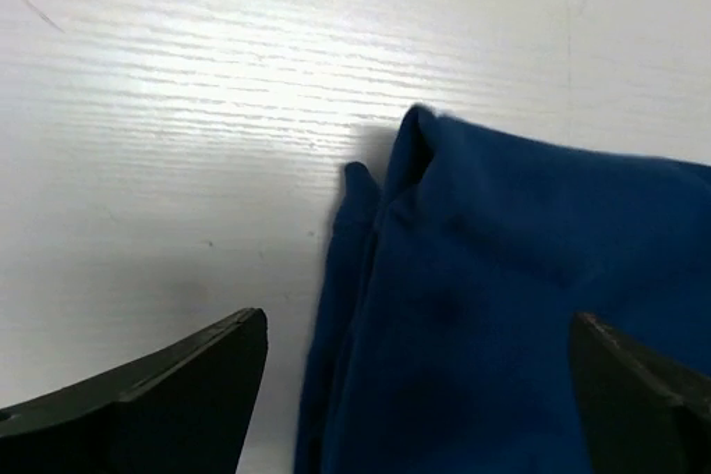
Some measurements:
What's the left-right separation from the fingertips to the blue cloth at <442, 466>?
right 0.9 centimetres
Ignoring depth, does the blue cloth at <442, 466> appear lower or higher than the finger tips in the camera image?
lower
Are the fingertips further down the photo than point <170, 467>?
no
